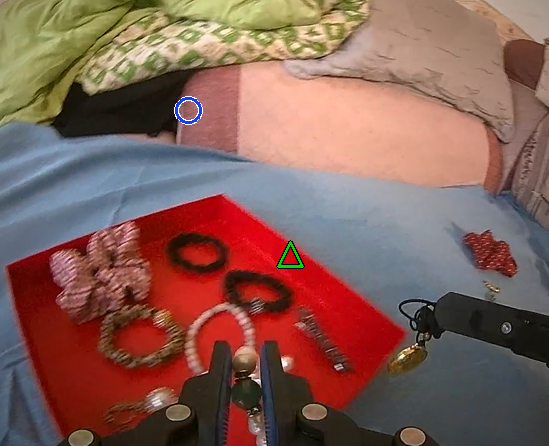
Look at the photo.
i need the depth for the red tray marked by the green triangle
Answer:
29.6 centimetres
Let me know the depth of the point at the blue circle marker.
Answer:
54.8 centimetres
